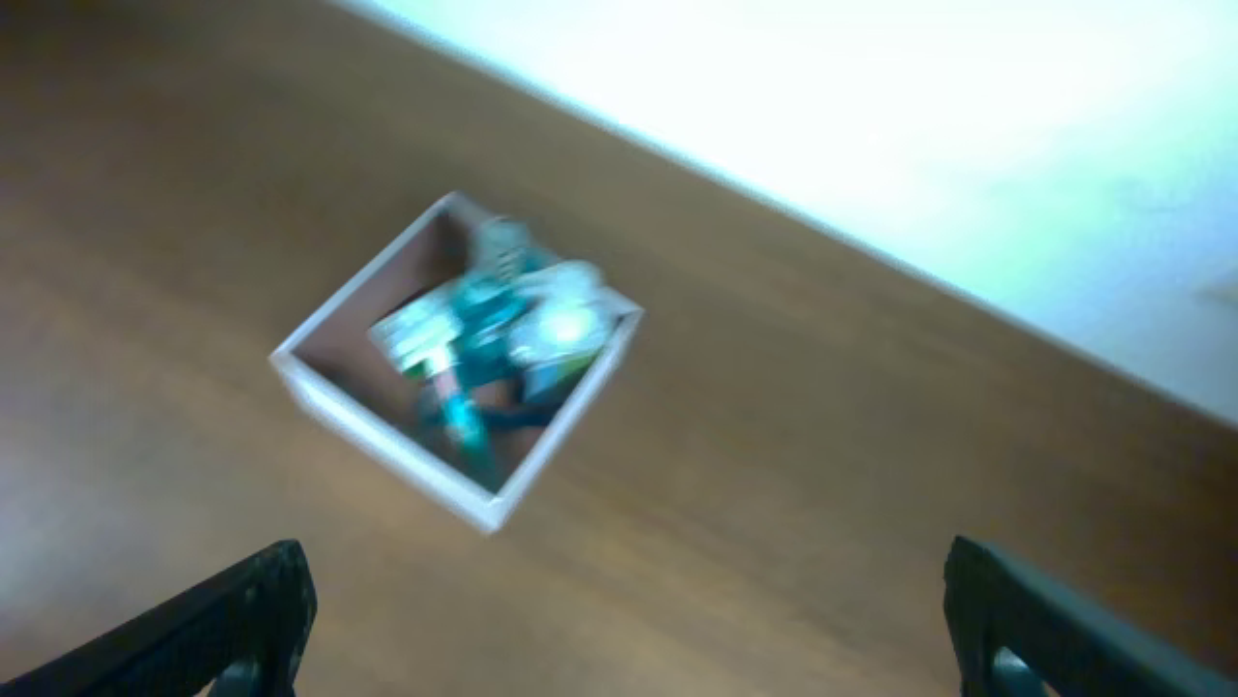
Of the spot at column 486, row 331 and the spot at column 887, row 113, the spot at column 486, row 331 is lower.
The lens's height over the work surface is 513 millimetres.
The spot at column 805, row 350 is 0 millimetres above the work surface.
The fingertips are 415 millimetres off the work surface.
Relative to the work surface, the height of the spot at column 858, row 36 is 209 millimetres.
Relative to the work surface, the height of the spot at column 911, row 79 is 194 millimetres.
